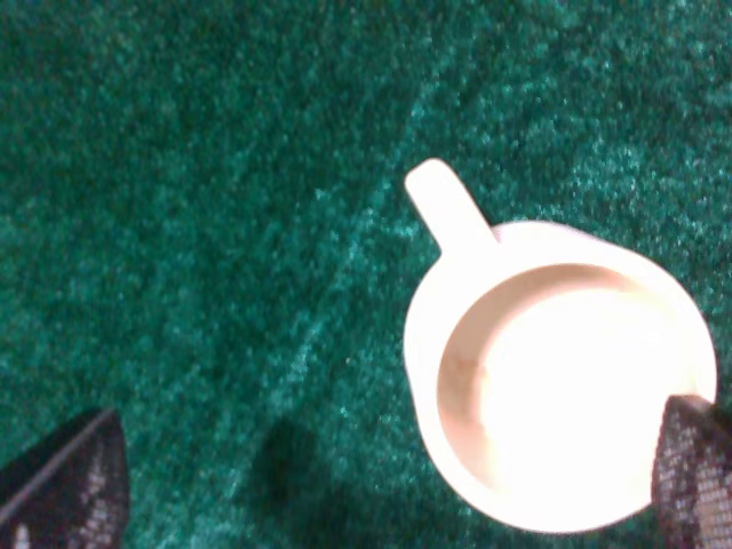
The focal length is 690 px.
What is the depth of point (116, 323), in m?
0.16
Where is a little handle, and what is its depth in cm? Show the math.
Location: (448, 208)
Edge pixels: (422, 162), (470, 250)
Span in pixels = √((470 − 422)² + (250 − 162)²) = 100 px
True span ≈ 2.0 cm
Depth = focal length × true span ÷ span in pixels = 690 × 2.0 ÷ 100 = 13.8 cm
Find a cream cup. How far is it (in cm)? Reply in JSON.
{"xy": [561, 389], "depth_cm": 15.9}
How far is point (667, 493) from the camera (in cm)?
11.0
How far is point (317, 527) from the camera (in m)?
0.17
